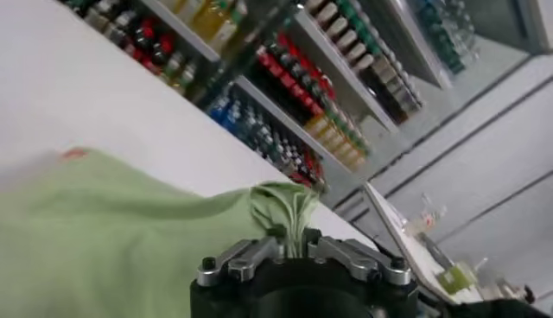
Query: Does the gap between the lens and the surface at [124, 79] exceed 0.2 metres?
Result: yes
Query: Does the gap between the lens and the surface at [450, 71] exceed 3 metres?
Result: no
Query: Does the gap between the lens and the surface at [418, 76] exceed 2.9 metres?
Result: no
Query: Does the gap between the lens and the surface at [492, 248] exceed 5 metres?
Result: no
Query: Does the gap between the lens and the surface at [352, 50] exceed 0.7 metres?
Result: yes
